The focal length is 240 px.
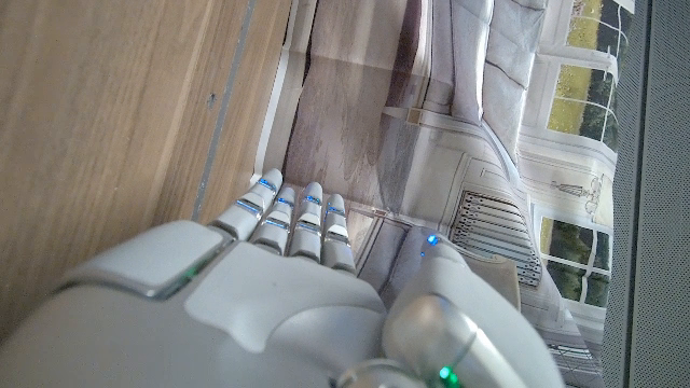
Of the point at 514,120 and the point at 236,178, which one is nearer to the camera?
the point at 236,178

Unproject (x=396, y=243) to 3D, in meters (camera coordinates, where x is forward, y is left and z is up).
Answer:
(0.466, -0.109, -0.078)

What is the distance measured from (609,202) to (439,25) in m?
0.579

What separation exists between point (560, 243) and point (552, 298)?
0.173m

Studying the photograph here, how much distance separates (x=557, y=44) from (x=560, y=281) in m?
0.534

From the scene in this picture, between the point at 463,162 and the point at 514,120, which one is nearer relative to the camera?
the point at 463,162

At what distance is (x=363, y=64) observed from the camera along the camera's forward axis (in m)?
0.451

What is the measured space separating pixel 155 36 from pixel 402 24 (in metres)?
0.418

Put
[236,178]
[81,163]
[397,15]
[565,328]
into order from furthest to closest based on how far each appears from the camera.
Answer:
[565,328]
[397,15]
[236,178]
[81,163]

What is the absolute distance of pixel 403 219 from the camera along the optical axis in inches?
18.87

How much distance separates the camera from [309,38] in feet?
1.511

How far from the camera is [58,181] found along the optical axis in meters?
0.112

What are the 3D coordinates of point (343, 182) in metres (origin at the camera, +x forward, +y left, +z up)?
(0.476, -0.006, 0.032)

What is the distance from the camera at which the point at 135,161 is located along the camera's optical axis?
157 mm

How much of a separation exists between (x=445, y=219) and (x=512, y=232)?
0.124 meters

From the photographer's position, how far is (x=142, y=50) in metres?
0.142

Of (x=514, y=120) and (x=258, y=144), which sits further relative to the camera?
(x=514, y=120)

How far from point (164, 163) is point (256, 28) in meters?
0.226

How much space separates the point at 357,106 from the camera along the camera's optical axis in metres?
0.468

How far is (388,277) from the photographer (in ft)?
1.484

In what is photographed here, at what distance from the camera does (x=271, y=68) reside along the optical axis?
0.422m

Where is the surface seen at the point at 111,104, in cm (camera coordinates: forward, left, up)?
(13.0, 12.4, 4.8)

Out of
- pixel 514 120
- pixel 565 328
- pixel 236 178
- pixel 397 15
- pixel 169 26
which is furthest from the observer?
pixel 514 120
